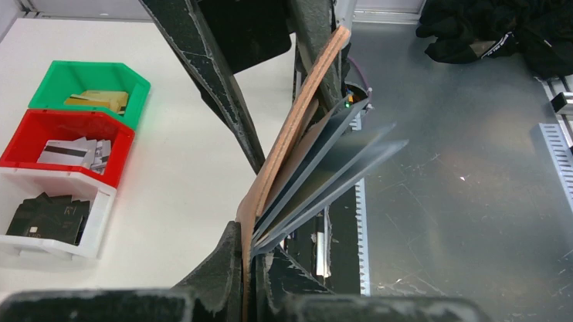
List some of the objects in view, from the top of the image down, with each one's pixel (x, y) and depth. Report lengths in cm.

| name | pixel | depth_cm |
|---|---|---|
| green plastic bin | [62, 79] | 64.4 |
| white card | [58, 152] | 60.2 |
| black card | [66, 198] | 55.8 |
| black card | [59, 222] | 53.3 |
| black card | [18, 226] | 53.3 |

